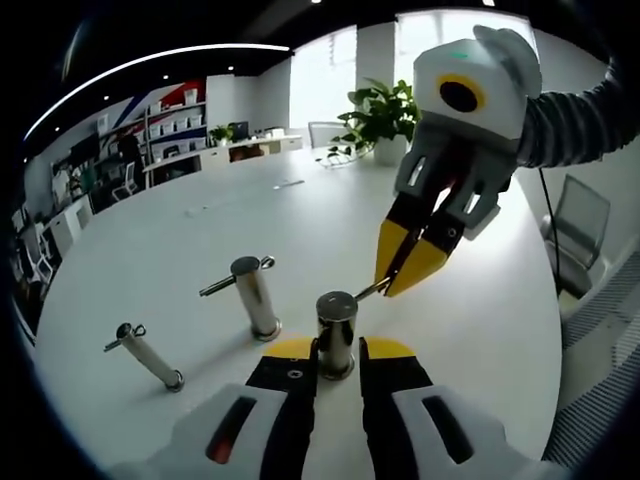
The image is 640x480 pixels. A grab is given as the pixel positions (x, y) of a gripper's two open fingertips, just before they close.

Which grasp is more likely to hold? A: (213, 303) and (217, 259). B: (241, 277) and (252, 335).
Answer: B

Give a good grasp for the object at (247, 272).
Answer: [[199, 340], [285, 272]]

